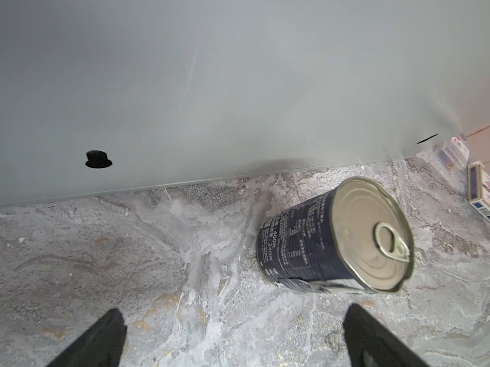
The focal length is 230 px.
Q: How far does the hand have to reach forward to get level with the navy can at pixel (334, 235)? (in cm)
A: The navy can at pixel (334, 235): 5.4 centimeters.
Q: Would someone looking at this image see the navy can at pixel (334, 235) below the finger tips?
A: No.
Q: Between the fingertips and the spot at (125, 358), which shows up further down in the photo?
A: The spot at (125, 358) is further down in the photo.
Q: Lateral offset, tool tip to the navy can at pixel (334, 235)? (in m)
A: Roughly 0.064 meters to the right for the navy can at pixel (334, 235).
